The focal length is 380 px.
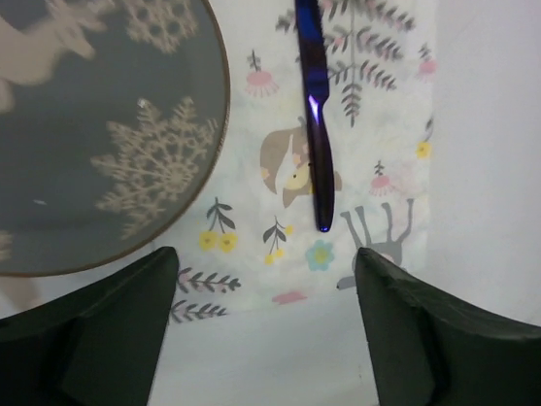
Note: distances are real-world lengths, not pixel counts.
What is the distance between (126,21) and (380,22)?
6.96 inches

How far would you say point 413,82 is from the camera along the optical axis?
0.299 meters

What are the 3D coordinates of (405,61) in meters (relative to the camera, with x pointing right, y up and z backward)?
(0.105, 0.110, -0.294)

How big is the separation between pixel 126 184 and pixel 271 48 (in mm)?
130

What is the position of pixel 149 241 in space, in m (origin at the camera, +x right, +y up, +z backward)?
(-0.075, -0.024, -0.235)

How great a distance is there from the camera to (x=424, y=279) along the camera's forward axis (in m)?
0.341

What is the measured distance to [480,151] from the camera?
0.336 meters

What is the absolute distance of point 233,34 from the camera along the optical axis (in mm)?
248

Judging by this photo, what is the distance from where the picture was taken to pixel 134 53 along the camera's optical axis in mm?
224

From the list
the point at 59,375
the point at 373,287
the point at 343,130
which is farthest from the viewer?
the point at 343,130

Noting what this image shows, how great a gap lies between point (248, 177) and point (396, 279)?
17.5 centimetres

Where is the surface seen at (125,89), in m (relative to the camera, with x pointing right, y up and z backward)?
(-0.085, 0.067, -0.227)

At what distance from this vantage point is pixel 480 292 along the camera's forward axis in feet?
1.212

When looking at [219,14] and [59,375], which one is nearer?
[59,375]

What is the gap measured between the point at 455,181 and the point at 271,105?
0.602 ft

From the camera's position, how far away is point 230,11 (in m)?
0.245

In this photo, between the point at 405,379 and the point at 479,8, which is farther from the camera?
the point at 479,8

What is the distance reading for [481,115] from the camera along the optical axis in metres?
0.329

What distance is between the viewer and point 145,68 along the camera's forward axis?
8.95 inches

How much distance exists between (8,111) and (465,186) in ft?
1.137

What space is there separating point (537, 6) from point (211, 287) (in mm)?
367

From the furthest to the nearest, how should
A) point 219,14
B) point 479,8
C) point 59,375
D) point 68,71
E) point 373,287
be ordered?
point 479,8
point 219,14
point 68,71
point 373,287
point 59,375

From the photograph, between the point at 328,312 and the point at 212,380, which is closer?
the point at 212,380
